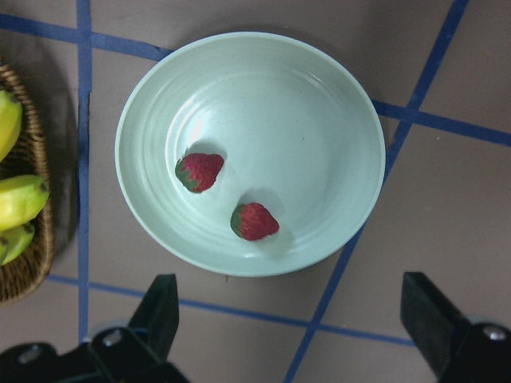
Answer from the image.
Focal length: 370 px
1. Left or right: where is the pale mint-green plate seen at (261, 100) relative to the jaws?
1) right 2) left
2
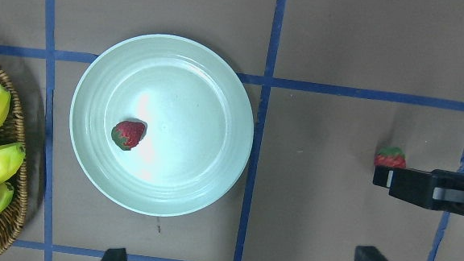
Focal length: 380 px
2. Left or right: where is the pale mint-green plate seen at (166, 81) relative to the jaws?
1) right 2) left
2
